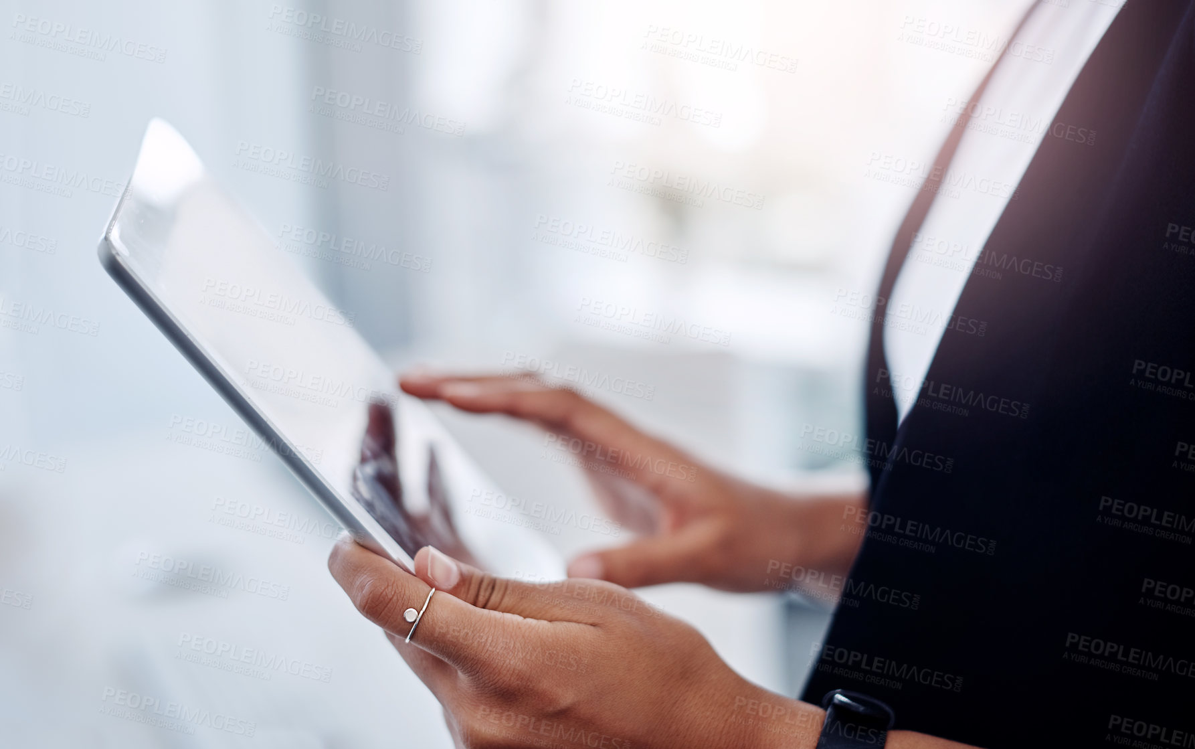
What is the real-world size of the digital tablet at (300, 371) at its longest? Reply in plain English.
Around 21.5 centimeters, longest side.

